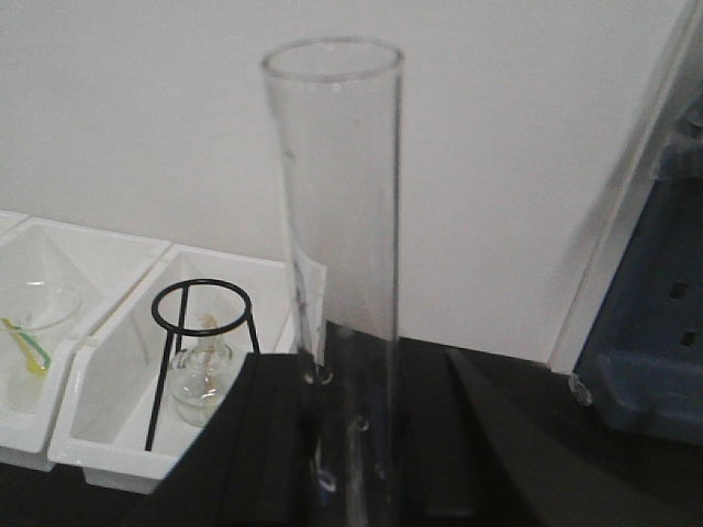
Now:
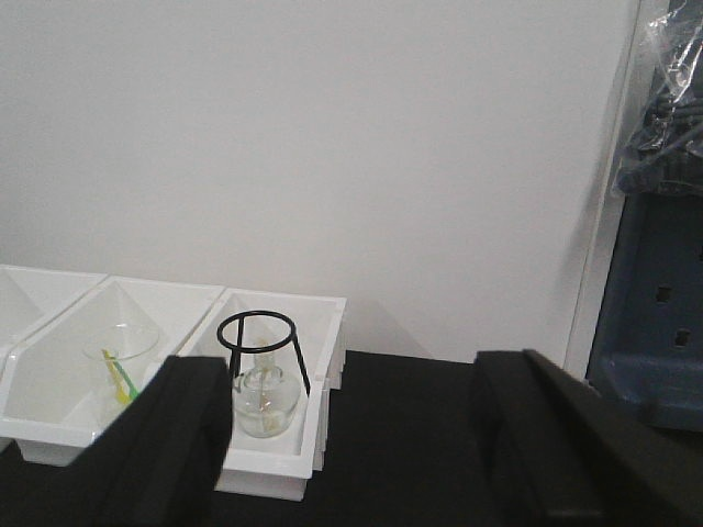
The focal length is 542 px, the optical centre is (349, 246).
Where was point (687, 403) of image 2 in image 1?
[690, 416]
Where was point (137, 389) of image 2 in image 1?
[53, 363]
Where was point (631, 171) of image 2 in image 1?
[682, 151]
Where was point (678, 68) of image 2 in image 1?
out of view
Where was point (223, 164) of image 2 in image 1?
[175, 90]
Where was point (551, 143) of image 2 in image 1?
[579, 102]
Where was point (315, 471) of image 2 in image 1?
hidden
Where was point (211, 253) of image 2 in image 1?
[158, 197]
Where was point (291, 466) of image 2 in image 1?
hidden
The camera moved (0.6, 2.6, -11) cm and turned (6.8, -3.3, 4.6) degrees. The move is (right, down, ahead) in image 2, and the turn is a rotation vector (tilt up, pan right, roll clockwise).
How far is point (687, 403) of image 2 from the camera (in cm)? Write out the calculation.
Match in image 1: (690, 416)
Lens distortion: small
Without the rotation = (690, 416) rotated by (-6.8, 3.3, -4.6) degrees = (768, 466)
Disparity in x = 768 - 687 = 81 px
Pixels from centre = 768 - 349 = 419 px
Depth = (focal length * move right - pixels from centre * move ahead) / disparity = (542 * 0.6 - 419 * (-11)) / 81 = (325.2 - (-4609)) / 81 = 4934.2 / 81 = 60.9 cm
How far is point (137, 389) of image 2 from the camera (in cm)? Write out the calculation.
Match in image 1: (53, 363)
Lens distortion: small
Without the rotation = (53, 363) rotated by (-6.8, 3.3, -4.6) degrees = (96, 451)
Disparity in y = 451 - 389 = 62 px
Pixels from centre = 451 - 246 = 205 px
Depth = (focal length * move down - pixels from centre * move ahead) / disparity = (542 * 2.6 - 205 * (-11)) / 62 = (1409.2 - (-2255)) / 62 = 3664.2 / 62 = 59.1 cm
